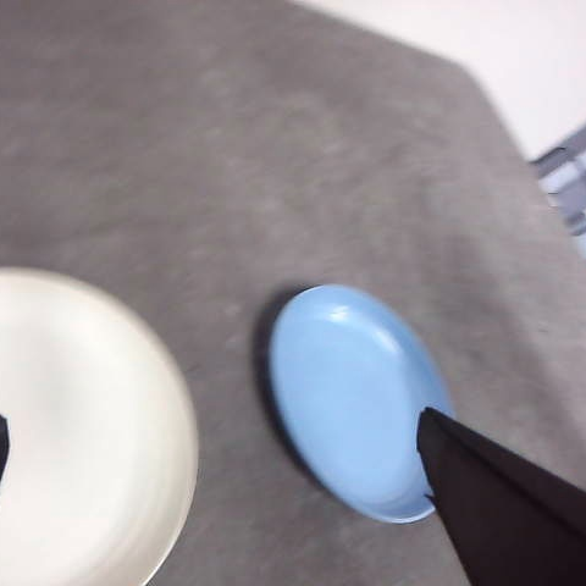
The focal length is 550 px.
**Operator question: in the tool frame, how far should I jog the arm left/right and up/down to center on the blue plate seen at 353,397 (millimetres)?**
right: 117; down: 179

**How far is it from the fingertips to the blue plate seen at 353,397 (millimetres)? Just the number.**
377

